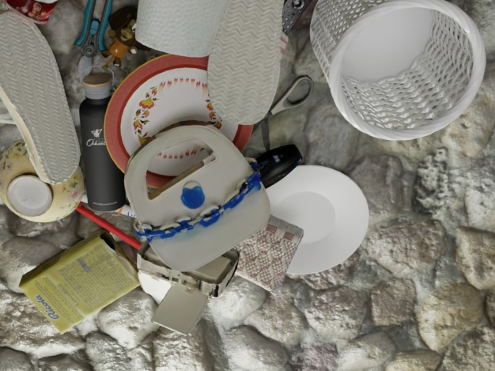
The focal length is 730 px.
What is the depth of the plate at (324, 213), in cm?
118.7
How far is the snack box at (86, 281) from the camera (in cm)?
122.5
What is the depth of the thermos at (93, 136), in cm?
110.0
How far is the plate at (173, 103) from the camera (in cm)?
108.6
